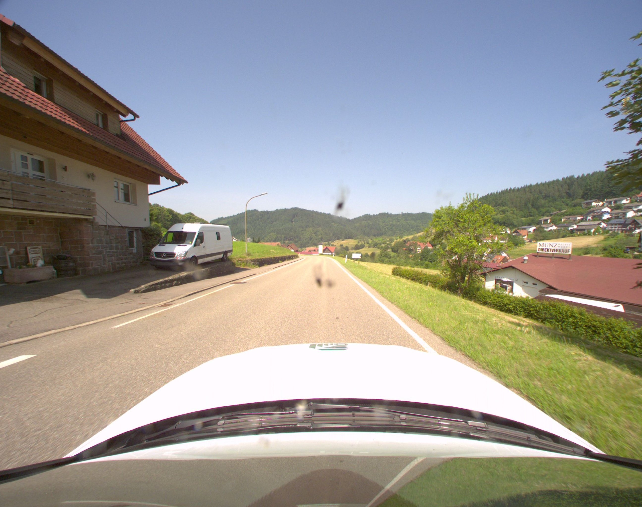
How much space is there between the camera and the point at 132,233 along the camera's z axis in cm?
1455

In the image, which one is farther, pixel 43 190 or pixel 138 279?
pixel 138 279

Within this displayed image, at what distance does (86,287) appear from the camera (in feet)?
27.4

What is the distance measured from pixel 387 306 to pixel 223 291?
21.9 feet

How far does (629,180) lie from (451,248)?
15.0 m

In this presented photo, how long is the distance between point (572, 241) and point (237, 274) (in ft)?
136

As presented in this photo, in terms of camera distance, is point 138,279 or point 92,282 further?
point 138,279

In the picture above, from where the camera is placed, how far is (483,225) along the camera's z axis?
698 inches

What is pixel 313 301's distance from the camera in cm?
754

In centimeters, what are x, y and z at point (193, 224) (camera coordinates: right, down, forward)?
(-771, -161, 1401)

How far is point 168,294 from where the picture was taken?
8.84 meters

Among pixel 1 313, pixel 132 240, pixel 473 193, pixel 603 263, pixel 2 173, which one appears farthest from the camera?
pixel 603 263

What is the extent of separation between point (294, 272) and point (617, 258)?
126 ft

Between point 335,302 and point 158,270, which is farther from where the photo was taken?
point 158,270

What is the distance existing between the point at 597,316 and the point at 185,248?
23.8 m

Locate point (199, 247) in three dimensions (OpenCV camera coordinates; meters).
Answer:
(-7.12, -0.24, 13.52)

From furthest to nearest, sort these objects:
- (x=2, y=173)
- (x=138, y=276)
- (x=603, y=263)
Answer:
(x=603, y=263) → (x=138, y=276) → (x=2, y=173)

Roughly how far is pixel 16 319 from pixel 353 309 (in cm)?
767

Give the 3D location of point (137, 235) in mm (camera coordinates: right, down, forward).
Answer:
(-11499, -1031, 14706)

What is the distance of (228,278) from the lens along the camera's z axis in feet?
46.6

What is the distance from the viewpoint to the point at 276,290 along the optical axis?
990cm

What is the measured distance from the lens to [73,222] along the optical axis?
32.7 ft

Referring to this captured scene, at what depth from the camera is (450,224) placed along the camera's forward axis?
18637mm
